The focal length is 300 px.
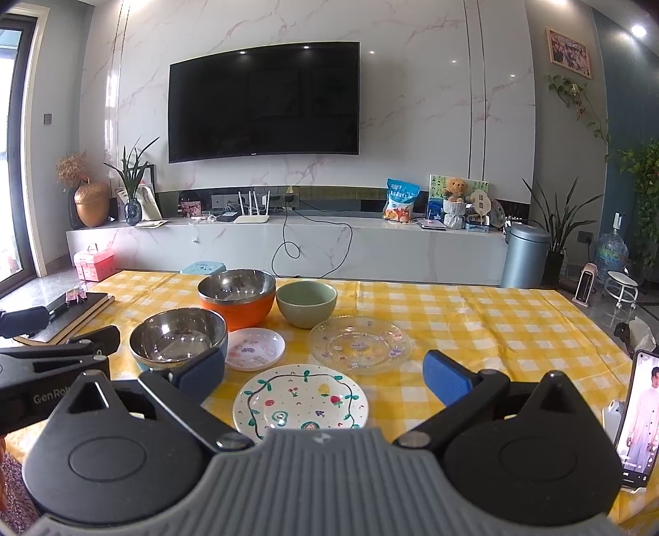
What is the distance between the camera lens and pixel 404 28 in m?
1.39

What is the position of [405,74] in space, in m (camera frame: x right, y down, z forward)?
(0.484, -1.208, 1.508)

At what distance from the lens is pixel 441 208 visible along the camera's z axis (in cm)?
175.2

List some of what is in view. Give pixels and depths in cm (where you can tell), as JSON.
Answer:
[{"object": "clear glass plate", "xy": [359, 344]}, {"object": "phone", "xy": [639, 417]}, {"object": "small white plate", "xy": [255, 349], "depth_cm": 42.3}, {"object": "yellow checked tablecloth", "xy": [474, 313], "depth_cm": 52.6}, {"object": "painted plate", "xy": [301, 402], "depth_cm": 32.3}]

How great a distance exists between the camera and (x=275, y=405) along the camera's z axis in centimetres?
31.3

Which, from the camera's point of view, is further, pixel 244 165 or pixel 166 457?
pixel 244 165

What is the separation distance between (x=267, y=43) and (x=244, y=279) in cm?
173.7

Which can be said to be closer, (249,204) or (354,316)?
(354,316)

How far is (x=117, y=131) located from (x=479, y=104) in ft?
8.19

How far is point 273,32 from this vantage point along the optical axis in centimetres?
144.3

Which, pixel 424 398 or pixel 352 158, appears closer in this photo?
pixel 424 398

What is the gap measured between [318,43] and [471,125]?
1.04 m

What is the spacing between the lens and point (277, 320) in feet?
1.66

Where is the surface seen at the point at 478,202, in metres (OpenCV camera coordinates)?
(0.939, -0.461, 1.684)

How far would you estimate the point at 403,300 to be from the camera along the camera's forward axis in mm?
580

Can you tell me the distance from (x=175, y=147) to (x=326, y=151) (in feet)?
3.16

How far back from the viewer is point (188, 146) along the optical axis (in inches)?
65.76

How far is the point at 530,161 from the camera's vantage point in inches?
63.56
